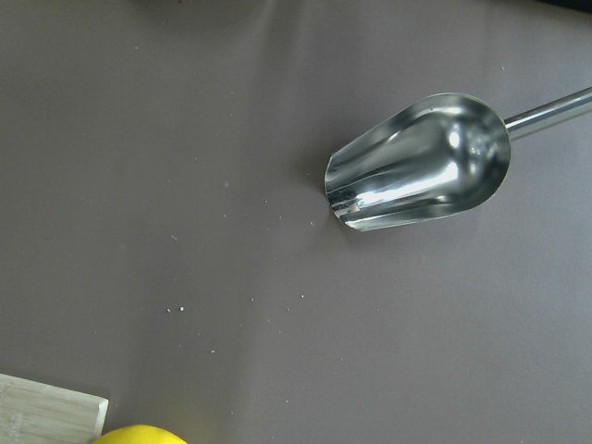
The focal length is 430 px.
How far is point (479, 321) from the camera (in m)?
0.36
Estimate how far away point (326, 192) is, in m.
0.36
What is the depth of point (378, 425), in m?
0.35
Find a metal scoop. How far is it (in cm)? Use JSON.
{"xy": [422, 162], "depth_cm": 34.6}
